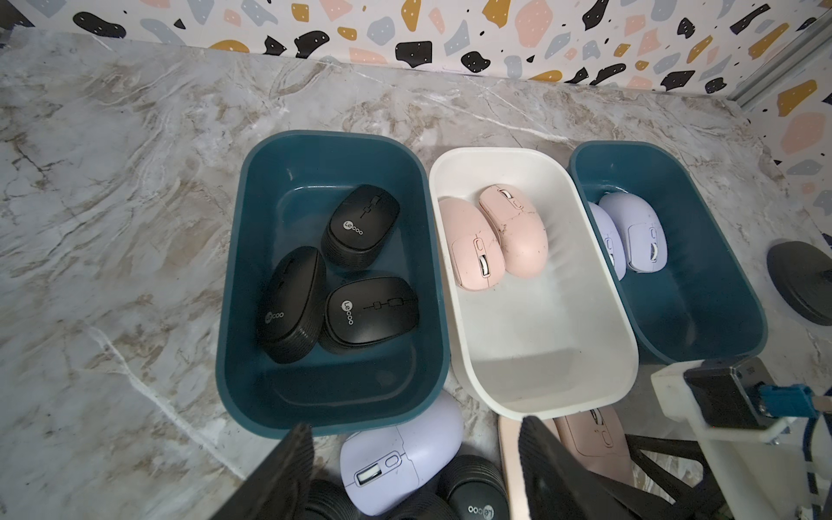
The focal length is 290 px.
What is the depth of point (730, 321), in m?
0.313
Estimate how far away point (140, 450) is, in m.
0.223
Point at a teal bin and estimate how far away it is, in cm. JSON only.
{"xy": [371, 388], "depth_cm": 26.0}
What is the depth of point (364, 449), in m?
0.225
